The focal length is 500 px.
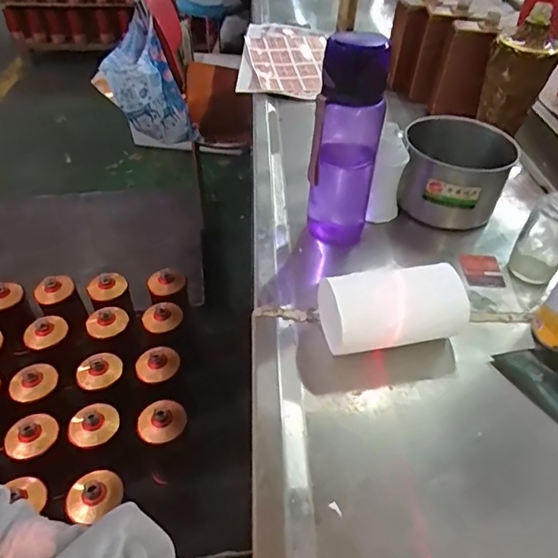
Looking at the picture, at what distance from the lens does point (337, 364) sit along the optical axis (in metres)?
0.470

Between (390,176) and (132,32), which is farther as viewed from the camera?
(132,32)

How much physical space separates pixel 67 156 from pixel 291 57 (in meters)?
1.407

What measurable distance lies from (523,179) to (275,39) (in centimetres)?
55.4

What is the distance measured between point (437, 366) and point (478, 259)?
0.163 metres

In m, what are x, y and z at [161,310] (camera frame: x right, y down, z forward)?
(-0.247, 0.066, 1.049)

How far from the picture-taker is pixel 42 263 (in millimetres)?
1416

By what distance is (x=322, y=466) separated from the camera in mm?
531

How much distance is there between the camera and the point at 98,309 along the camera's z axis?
42.16 inches

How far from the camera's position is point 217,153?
2078mm

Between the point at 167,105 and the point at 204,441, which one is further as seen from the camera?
the point at 167,105

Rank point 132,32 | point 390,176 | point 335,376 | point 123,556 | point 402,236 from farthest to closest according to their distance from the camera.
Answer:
point 132,32
point 402,236
point 390,176
point 335,376
point 123,556

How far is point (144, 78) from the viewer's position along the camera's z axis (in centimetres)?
113.5

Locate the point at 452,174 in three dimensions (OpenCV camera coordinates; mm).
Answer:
(216, -130, 623)

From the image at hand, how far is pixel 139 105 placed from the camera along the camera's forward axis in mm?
1159

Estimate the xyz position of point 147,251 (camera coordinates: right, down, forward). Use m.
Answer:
(-0.387, -0.082, 1.474)

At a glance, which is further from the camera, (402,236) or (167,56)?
(167,56)

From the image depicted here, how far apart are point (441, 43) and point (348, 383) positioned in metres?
0.638

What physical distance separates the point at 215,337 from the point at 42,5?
2.147 metres

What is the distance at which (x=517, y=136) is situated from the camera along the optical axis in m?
0.792

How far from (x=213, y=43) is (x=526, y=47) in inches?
81.32

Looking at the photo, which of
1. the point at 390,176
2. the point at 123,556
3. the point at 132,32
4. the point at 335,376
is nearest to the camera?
the point at 123,556

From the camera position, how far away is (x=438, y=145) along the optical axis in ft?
2.128
